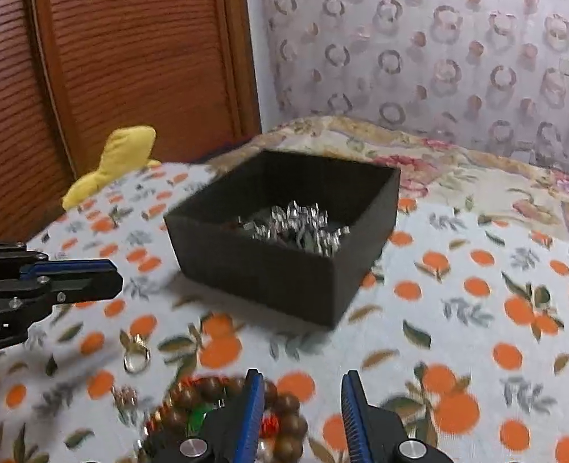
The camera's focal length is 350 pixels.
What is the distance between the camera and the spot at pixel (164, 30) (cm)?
95.9 centimetres
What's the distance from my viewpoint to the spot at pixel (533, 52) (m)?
1.349 metres
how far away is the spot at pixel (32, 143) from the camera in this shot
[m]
0.713 metres
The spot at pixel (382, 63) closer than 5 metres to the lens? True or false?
True
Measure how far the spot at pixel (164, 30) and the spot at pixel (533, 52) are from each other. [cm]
175.2 centimetres
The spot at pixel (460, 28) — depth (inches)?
59.7 inches
